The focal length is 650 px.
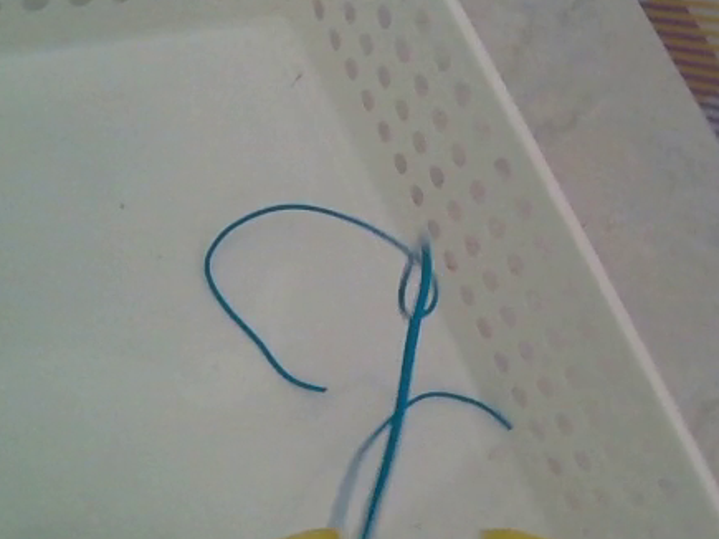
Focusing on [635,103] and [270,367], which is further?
[635,103]

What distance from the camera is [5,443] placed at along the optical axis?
19.6cm

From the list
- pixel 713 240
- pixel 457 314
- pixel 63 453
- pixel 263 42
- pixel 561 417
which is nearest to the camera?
pixel 63 453

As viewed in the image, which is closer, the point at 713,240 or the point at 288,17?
the point at 288,17

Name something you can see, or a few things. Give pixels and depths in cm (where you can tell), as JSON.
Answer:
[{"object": "blue cable", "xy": [407, 367]}, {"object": "white basket", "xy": [457, 167], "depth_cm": 23.8}]

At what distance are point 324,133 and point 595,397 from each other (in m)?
0.153

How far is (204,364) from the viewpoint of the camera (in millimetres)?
226

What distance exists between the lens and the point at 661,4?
0.476 meters

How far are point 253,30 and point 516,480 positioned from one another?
0.705 feet

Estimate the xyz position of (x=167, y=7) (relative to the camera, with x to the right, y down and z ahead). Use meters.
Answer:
(-0.072, -0.099, 0.259)

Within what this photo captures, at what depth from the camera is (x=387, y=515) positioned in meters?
0.230

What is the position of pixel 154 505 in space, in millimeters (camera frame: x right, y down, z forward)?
(-65, 75, 204)

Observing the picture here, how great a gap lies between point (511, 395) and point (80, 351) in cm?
15.5

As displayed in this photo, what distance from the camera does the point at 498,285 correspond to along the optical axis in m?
0.238

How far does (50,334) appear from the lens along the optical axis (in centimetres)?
21.2

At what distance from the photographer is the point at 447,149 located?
24.0 cm

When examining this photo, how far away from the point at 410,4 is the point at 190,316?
13.4 cm

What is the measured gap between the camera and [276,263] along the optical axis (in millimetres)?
250
